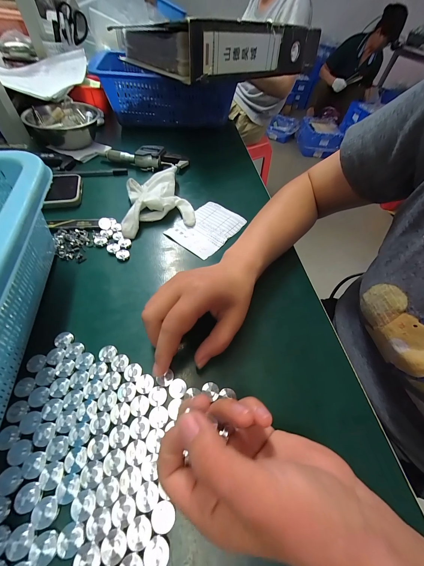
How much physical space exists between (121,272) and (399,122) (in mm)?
310

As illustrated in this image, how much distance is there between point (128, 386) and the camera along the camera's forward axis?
18.7cm

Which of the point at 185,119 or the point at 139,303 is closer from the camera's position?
the point at 139,303

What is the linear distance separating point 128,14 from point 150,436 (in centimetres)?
88.7

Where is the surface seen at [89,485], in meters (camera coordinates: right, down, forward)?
(-0.085, 0.141, 0.150)

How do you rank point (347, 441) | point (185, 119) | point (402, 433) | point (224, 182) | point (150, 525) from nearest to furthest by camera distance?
point (150, 525)
point (347, 441)
point (402, 433)
point (224, 182)
point (185, 119)

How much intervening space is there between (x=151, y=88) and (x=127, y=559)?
25.56 inches

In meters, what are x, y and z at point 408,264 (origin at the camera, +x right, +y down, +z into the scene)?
(0.171, -0.016, 0.189)

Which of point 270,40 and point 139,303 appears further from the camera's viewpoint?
point 270,40

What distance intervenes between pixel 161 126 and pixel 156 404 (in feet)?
1.895

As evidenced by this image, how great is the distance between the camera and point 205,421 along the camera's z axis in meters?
0.113

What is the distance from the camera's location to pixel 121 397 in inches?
7.12

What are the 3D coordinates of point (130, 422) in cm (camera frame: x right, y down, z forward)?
(-6.5, 11.1, 17.2)

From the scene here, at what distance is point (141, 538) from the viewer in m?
0.138

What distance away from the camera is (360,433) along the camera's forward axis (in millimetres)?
177

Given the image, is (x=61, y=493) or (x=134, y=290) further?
(x=134, y=290)

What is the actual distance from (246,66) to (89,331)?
0.535 metres

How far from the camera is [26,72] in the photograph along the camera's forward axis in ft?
1.756

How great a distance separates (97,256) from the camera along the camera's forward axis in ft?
0.906

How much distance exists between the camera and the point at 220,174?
42.7 centimetres

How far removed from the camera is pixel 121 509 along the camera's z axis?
0.145 meters

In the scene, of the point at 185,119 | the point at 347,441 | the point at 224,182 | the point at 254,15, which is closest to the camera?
the point at 347,441

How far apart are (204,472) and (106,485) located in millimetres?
104
